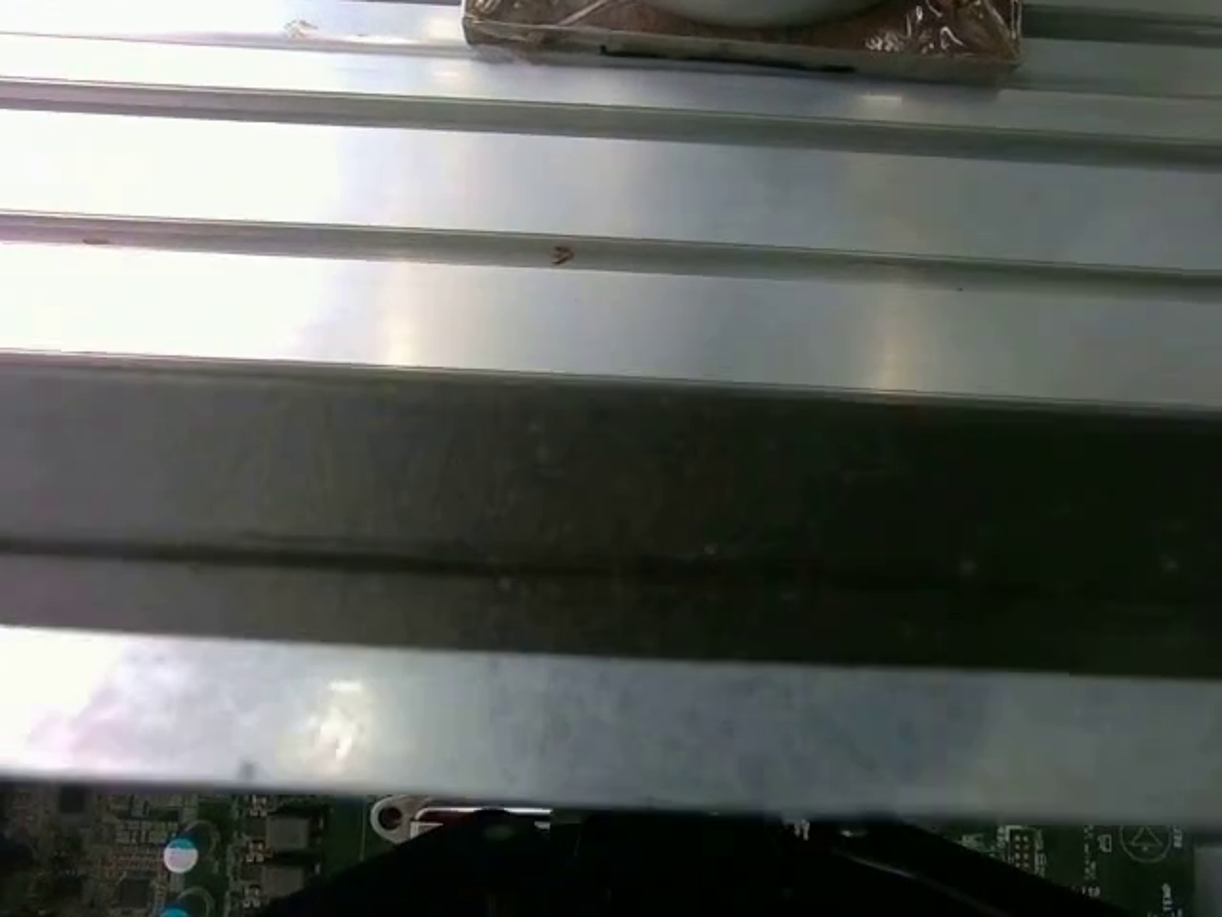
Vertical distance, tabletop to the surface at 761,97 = 0.0 cm
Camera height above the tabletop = 20.8 cm
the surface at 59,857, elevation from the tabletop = 2.3 cm
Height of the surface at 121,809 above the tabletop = 2.3 cm
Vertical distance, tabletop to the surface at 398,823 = 2.4 cm
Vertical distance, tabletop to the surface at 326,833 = 2.4 cm
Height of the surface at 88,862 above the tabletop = 2.3 cm
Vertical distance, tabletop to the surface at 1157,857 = 2.4 cm
